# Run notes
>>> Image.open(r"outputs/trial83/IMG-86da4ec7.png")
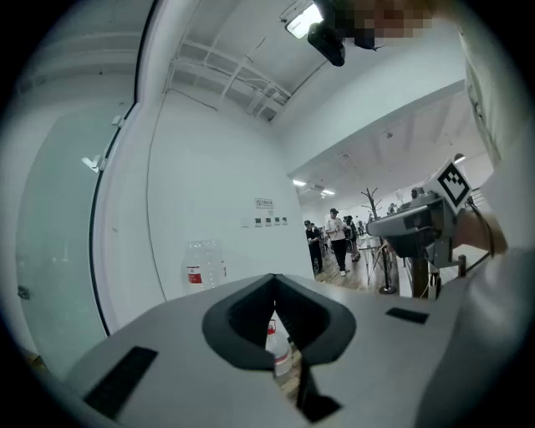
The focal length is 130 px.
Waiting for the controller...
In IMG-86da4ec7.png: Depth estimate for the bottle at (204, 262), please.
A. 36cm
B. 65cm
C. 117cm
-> B
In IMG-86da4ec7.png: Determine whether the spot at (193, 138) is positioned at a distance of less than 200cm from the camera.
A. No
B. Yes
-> B
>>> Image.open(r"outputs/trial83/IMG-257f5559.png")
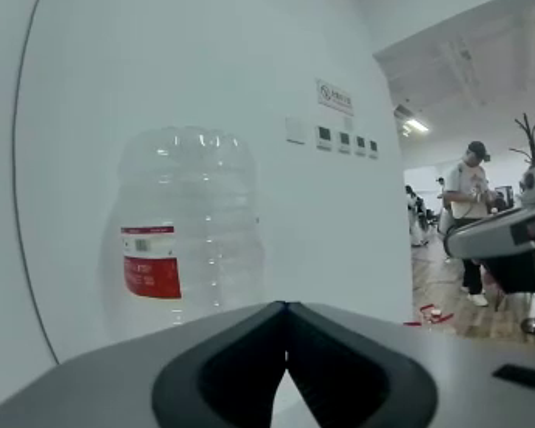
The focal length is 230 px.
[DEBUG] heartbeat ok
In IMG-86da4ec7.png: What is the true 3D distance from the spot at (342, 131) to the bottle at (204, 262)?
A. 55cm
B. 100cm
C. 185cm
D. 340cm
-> C
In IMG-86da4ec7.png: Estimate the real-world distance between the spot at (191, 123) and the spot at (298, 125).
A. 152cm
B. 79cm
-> A
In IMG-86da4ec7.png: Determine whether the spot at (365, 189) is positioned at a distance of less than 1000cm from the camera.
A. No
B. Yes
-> B
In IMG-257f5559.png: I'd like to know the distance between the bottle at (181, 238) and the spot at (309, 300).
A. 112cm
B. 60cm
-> B
